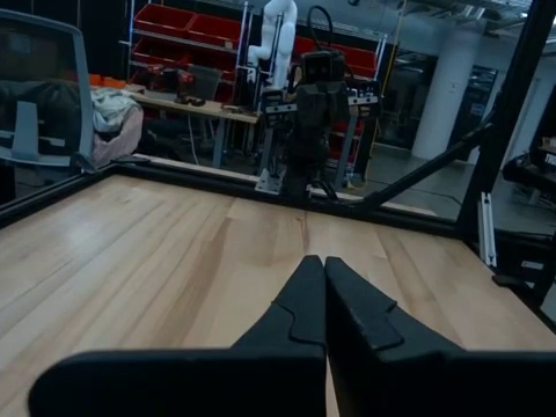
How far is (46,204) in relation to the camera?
1.901 ft

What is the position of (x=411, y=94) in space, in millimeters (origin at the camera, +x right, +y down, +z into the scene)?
(1812, -1541, 4977)

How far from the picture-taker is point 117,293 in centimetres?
39.9

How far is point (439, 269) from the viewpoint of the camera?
594 millimetres

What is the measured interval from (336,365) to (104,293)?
36.5cm

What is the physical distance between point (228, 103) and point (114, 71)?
4.513ft

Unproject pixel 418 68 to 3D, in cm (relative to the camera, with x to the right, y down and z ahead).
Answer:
(189.8, -187.9, 494.8)

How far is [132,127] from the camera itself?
201.9 cm

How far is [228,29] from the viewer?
3.809 metres

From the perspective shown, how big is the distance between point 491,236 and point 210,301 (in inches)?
21.90

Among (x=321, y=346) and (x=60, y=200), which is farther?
(x=60, y=200)

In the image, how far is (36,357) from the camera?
302mm

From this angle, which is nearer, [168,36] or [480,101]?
[168,36]

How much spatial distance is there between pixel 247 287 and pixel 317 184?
0.411m

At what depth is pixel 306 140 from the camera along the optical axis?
711mm

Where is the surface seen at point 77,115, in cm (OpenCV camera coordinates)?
(-97.5, -45.4, 187.4)

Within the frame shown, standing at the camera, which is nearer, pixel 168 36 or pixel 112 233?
pixel 112 233

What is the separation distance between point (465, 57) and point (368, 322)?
5.652 m

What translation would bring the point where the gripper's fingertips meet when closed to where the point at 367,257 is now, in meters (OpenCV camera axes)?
(0.128, 0.058, 0.482)

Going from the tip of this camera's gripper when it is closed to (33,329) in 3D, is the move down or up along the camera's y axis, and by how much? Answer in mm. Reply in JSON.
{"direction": "down", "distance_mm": 84}

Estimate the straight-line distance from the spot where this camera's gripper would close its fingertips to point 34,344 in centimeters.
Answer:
31.1

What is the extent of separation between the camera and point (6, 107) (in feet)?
6.087

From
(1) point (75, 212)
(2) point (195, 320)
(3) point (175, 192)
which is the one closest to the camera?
(2) point (195, 320)

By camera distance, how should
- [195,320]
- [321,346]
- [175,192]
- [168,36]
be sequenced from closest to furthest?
[321,346]
[195,320]
[175,192]
[168,36]

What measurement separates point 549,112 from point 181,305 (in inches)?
231.14

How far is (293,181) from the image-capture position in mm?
754

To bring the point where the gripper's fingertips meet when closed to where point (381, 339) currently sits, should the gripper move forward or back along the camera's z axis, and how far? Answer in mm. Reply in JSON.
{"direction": "back", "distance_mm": 48}
